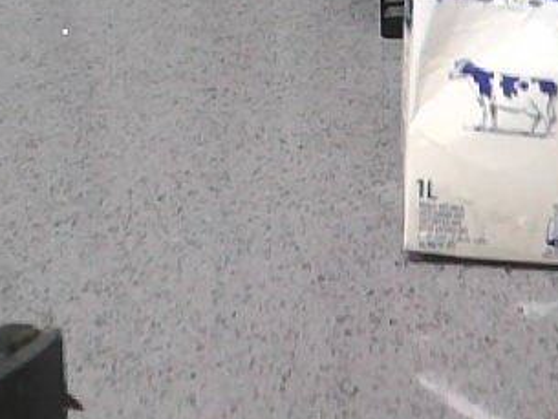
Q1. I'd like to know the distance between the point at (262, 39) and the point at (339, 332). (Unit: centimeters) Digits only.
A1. 25.9

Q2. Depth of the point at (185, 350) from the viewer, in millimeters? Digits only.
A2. 331

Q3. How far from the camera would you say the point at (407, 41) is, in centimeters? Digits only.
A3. 31.1

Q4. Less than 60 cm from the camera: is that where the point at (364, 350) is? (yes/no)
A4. yes

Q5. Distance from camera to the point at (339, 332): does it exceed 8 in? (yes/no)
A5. yes

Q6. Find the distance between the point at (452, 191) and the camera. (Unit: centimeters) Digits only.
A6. 33.1

